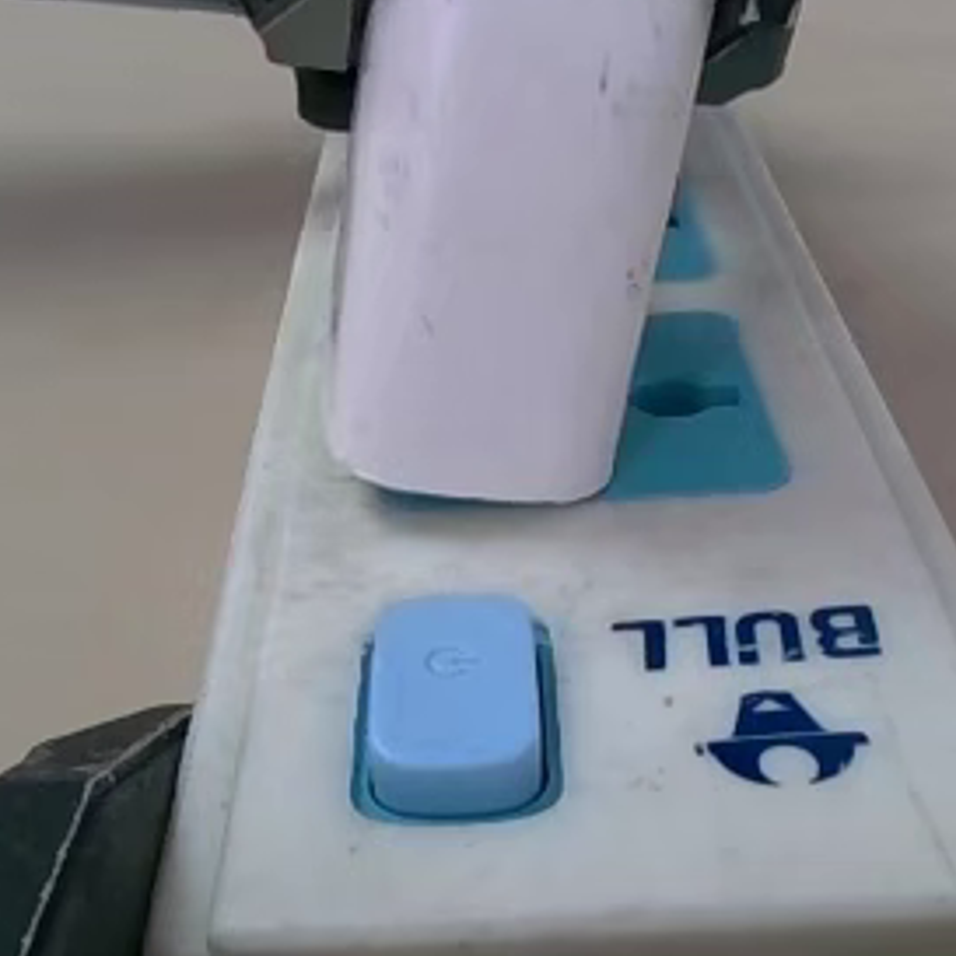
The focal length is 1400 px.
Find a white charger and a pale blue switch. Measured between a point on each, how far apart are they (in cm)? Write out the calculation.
White charger: pixel (523, 152), depth ≈ 9.2 cm
Pale blue switch: pixel (453, 702), depth ≈ 8.7 cm
Difference across the image ≈ 3.6 cm
Depth difference = 9.2 − 8.7 = 0.5 cm
Distance = √(difference across the image² + depth difference²) = √(3.6² + 0.5²) = 3.6 cm
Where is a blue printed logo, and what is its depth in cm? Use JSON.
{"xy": [768, 688], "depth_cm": 9.1}
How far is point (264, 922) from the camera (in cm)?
7.7
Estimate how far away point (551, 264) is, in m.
0.097
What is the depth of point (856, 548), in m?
0.103
